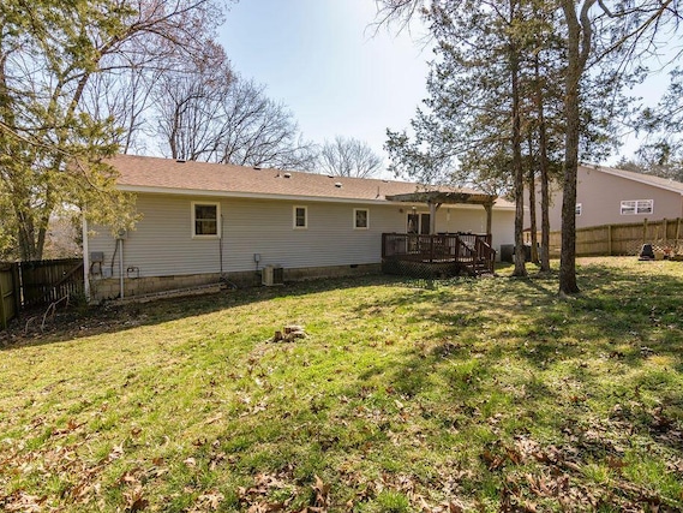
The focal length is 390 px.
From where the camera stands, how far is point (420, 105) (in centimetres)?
1246

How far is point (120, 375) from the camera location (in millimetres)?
5105

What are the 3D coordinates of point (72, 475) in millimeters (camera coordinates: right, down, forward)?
(-2096, 1705, 3050)

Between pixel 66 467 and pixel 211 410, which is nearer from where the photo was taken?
pixel 66 467

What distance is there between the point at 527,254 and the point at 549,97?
7600mm

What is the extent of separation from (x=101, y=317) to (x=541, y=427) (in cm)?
927

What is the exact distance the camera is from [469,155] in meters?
12.9

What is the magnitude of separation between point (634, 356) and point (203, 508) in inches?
188

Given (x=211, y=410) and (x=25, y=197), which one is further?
(x=25, y=197)

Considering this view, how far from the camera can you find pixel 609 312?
6.62 metres

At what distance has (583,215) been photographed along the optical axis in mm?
24543

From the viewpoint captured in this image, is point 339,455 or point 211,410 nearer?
point 339,455

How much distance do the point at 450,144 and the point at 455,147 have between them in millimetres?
191

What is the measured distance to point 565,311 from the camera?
684 cm

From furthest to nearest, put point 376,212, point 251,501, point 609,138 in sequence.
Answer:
1. point 376,212
2. point 609,138
3. point 251,501

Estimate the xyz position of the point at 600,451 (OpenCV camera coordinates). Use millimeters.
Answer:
(1897, 1422, 2803)

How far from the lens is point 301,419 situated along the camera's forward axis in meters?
3.53

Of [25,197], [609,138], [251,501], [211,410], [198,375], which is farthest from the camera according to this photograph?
[609,138]

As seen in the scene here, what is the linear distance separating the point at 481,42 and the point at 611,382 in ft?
36.4

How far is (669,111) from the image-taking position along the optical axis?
278 inches

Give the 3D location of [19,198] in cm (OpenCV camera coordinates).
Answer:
(-573, -103, 699)

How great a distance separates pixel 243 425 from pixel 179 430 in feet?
1.95

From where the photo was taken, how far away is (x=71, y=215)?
25.3 feet
